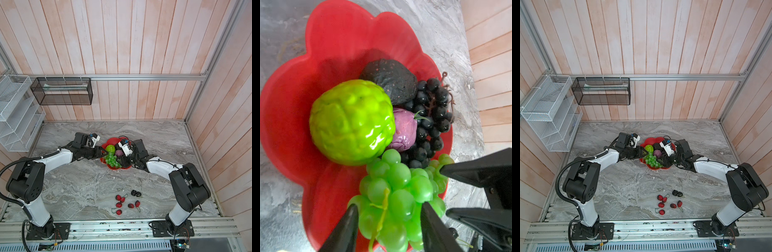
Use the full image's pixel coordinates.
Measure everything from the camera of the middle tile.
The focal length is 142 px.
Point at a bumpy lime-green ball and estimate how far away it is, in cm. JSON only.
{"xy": [350, 122], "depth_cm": 9.8}
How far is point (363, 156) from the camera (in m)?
0.115
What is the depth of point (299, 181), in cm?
9.2
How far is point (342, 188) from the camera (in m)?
0.150
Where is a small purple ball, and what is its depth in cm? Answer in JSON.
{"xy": [404, 129], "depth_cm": 16.2}
